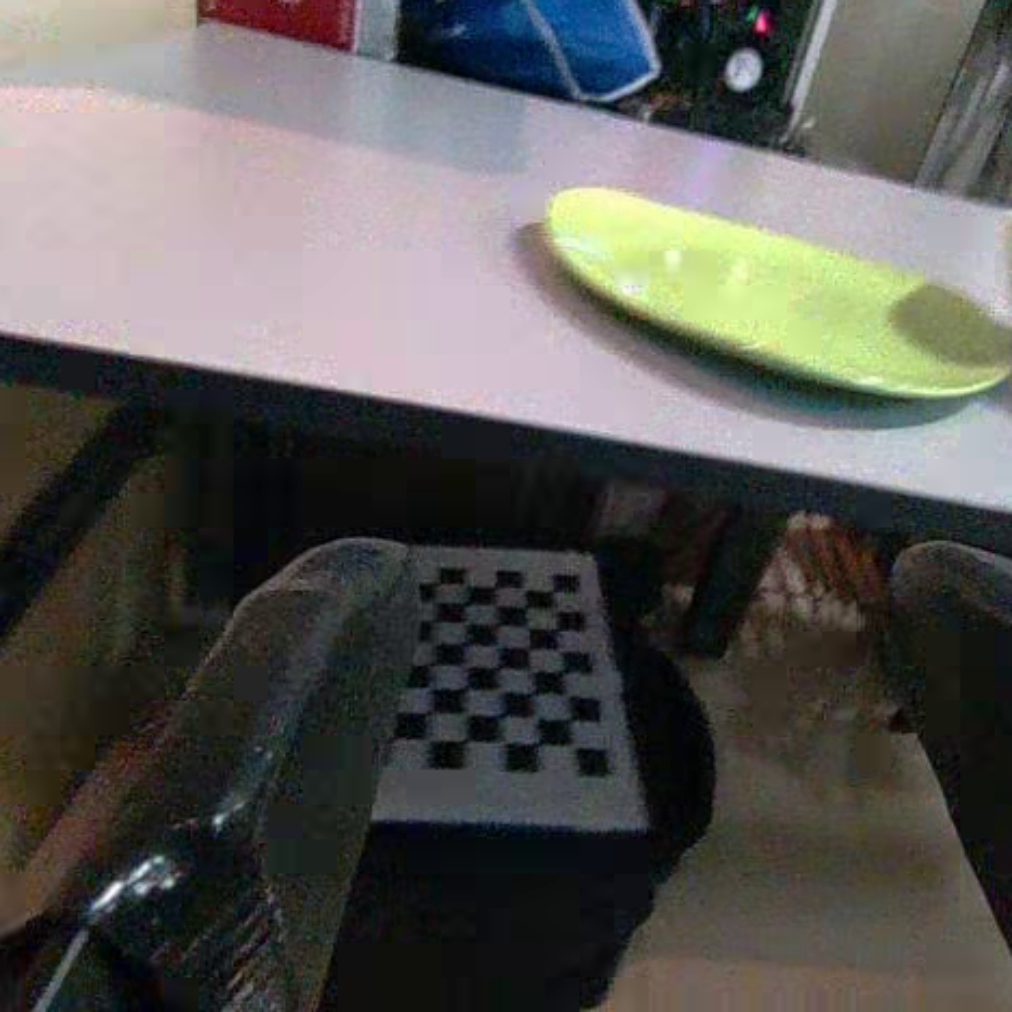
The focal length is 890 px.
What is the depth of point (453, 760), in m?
0.759
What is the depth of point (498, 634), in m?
0.903
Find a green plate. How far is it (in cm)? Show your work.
Pixel: (649, 264)
Edges: (551, 237), (1010, 369)
Apparent size = sqrt((1010 - 551)**2 + (369 - 237)**2) = 478 px
Real size ~ 21.2 cm
Distance = focal length * real size / apparent size = 890 * 21.2 / 478 = 39.5 cm
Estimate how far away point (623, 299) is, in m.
0.351
